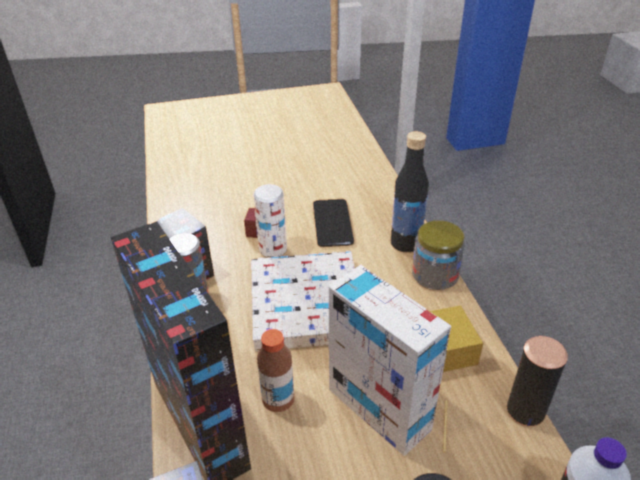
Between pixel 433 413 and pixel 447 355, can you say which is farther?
pixel 447 355

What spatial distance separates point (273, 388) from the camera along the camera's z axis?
0.818m

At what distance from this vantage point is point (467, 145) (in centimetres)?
296.7

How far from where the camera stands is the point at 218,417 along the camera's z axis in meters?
0.684

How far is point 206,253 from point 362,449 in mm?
431

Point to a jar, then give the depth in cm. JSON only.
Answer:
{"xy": [438, 255], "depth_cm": 99.0}

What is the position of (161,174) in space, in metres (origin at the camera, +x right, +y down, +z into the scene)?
(-0.357, -0.147, 1.342)

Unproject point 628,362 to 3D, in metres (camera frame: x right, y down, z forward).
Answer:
(1.003, 0.398, 1.938)

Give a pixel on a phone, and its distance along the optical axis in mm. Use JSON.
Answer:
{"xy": [332, 223], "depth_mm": 1180}

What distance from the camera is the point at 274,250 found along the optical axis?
1.098 m

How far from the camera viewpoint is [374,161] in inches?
54.03

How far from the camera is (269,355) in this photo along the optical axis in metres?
0.788

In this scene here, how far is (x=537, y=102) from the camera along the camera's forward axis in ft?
11.079

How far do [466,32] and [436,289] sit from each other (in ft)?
6.487

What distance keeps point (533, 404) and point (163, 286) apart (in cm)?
50.7

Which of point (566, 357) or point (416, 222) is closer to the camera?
point (566, 357)

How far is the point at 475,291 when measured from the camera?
2.202 metres

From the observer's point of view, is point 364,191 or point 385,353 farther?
point 364,191

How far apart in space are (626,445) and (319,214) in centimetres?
119.8
